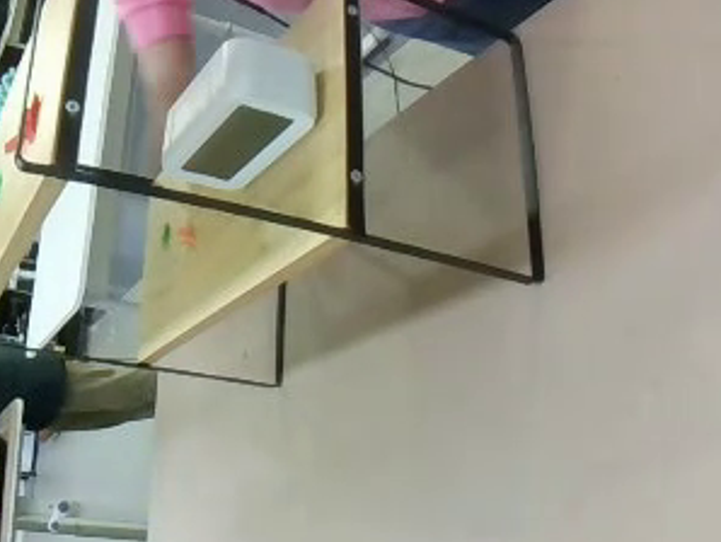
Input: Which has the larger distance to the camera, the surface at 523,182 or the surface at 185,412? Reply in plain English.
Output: The surface at 185,412 is more distant.
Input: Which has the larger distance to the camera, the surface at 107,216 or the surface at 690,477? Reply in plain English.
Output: The surface at 107,216 is more distant.
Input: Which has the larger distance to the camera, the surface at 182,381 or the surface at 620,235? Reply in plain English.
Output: The surface at 182,381 is more distant.
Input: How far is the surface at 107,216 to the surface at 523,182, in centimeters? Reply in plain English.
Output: About 102.3 cm, straight-line.
